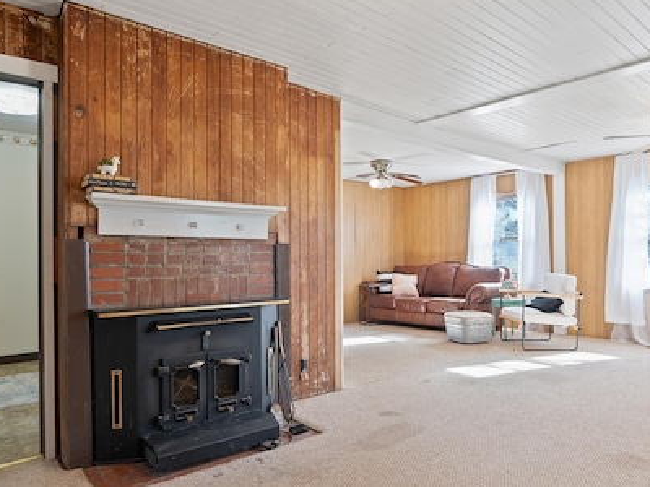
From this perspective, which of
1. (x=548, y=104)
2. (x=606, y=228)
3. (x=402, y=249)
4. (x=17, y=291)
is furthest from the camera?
(x=402, y=249)

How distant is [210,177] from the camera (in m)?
3.24

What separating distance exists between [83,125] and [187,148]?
0.60 metres

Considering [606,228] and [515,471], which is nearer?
[515,471]

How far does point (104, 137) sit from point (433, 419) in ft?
8.92

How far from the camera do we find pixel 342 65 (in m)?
3.57

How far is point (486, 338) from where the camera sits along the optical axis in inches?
251

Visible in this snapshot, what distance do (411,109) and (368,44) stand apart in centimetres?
152

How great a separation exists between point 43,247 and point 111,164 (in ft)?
2.12

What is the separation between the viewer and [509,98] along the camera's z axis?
424cm

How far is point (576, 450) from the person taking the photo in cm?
275

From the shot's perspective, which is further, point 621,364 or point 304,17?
point 621,364

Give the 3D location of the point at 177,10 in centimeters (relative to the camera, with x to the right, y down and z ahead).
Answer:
(-82, -131, 282)

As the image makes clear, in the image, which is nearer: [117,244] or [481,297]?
[117,244]

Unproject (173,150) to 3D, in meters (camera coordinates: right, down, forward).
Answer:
(-0.93, -0.58, 3.09)

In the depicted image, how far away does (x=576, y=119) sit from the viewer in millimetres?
4862

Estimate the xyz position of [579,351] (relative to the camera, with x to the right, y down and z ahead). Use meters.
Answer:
(3.00, 1.28, 5.67)

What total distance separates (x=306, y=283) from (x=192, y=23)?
1.96 metres

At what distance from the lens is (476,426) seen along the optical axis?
3173 millimetres

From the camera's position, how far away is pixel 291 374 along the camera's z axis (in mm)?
3739

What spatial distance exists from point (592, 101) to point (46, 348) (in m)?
4.57

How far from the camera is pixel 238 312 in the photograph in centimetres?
311

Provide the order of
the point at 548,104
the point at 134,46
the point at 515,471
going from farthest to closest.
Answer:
1. the point at 548,104
2. the point at 134,46
3. the point at 515,471
